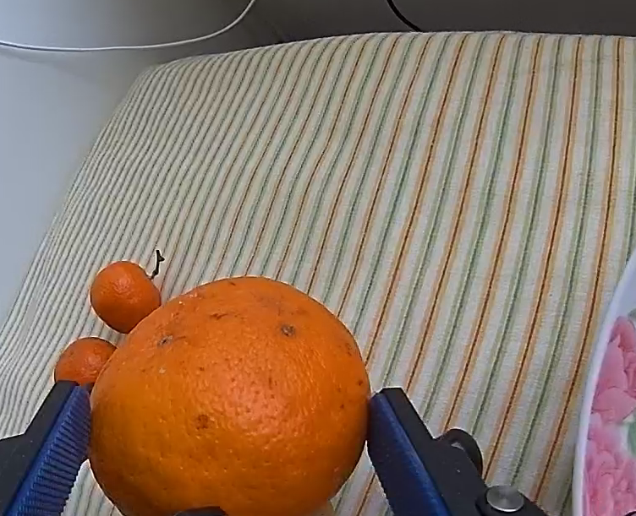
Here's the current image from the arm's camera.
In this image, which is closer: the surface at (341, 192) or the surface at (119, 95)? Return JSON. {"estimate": "surface at (341, 192)"}
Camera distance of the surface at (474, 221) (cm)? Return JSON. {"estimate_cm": 19.1}
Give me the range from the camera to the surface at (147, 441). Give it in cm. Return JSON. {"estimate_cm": 9.7}
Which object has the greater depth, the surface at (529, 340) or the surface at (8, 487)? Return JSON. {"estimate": "surface at (529, 340)"}
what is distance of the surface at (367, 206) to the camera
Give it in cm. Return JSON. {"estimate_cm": 21.7}
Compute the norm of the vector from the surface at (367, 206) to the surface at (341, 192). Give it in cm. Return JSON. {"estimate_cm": 1.7}
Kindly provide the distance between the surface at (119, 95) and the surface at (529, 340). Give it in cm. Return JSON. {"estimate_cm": 37.3}
